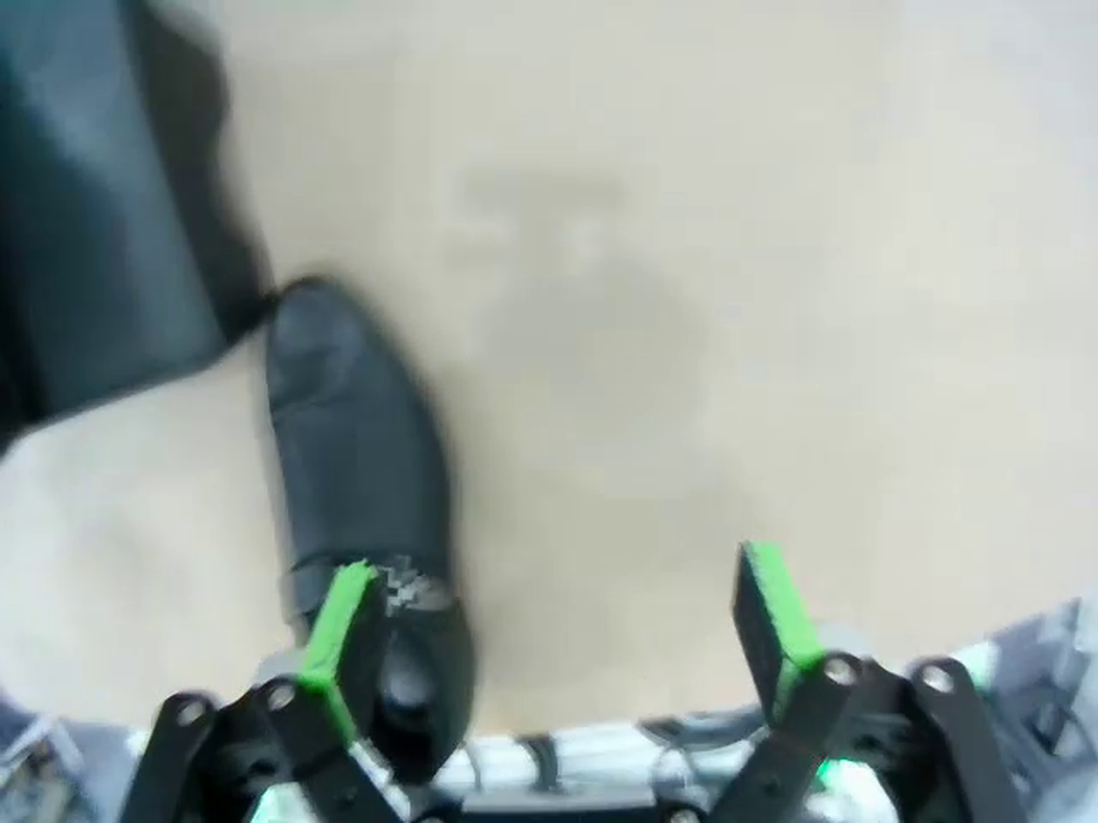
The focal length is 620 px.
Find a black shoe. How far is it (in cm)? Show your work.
Position in the image: (355, 436)
Opposite edges: (292, 540), (449, 518)
Size in pixels = √((449 - 292)² + (540 - 518)²) = 159 px
True size ≈ 8.1 cm
Distance from the camera = focal length · true size / size in pixels = 620 · 8.1 / 159 = 31.6 cm
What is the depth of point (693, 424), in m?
0.33
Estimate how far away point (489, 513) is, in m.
0.35
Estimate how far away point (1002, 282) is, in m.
0.30
